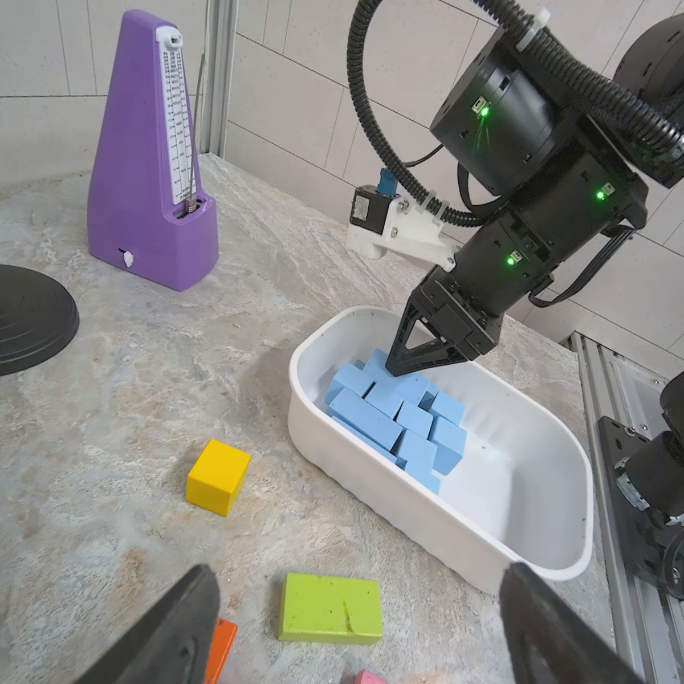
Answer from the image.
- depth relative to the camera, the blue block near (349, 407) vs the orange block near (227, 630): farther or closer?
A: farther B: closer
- A: farther
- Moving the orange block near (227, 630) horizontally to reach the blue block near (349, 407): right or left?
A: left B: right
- B: right
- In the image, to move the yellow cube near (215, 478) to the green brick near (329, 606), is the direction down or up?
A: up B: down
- B: down
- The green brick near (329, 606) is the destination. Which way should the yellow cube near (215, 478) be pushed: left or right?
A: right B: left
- A: right
